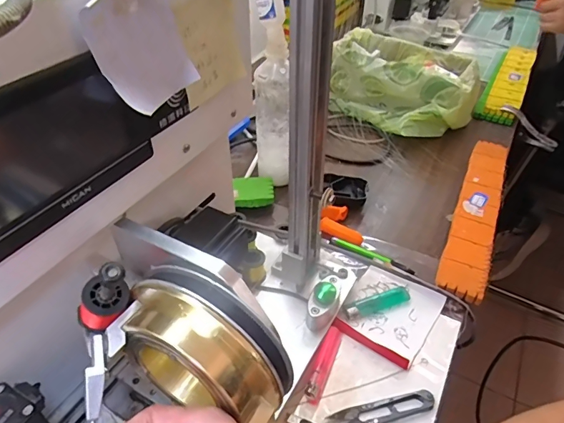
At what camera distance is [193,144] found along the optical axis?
365mm

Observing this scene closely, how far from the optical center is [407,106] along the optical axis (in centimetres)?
76.8

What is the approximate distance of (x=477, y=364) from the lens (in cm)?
109.7

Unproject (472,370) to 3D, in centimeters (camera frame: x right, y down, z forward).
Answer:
(49.1, 40.9, 109.1)

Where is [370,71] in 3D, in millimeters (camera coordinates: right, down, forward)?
(159, -251, 759)

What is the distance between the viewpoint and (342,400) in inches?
15.99

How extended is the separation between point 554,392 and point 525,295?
28.9 cm

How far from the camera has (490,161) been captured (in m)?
0.679

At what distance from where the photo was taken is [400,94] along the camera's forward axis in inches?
29.75

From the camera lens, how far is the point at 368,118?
30.65 inches

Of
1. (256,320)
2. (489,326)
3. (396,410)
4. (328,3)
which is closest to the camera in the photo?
(256,320)

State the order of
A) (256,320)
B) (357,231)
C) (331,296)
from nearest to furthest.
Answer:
(256,320) < (331,296) < (357,231)

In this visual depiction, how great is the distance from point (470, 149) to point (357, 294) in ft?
1.215

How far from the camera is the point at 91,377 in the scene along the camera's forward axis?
0.790 ft

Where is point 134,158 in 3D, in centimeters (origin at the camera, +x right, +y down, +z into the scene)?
(-10.6, -3.8, 30.6)

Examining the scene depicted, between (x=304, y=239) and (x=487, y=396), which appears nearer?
(x=304, y=239)

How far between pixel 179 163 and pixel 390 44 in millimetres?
651

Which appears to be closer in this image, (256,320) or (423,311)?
(256,320)

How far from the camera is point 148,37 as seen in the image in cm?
27.5

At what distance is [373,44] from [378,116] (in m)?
0.201

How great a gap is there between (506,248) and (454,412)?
522mm

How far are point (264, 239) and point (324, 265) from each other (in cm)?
9.0
